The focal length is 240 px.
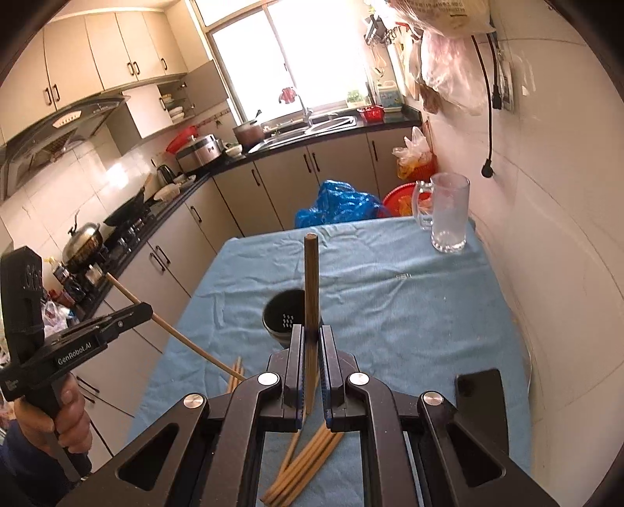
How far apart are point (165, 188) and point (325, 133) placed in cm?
114.8

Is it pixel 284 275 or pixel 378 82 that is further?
pixel 378 82

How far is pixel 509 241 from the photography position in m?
0.449

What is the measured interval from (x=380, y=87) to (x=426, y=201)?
107.9 cm

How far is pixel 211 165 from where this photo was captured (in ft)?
4.984

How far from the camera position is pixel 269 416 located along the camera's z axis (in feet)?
0.225

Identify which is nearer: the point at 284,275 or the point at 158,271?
the point at 284,275

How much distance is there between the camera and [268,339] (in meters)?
0.420

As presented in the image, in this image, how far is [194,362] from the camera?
420 mm

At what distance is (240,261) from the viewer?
630mm

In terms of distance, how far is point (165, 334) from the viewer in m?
1.064

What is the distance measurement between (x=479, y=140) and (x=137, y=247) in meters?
1.430

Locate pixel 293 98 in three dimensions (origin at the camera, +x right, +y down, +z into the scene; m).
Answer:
(-0.102, -1.191, 1.353)

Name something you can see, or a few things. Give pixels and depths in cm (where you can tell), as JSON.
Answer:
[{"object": "black utensil holder", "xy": [283, 316], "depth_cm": 35.5}, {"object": "glass mug", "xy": [448, 212]}]

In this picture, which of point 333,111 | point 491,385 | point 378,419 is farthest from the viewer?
point 333,111

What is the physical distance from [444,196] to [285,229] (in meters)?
1.472

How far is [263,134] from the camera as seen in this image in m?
1.674

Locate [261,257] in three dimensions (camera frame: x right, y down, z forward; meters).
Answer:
(-0.121, -0.032, 0.615)
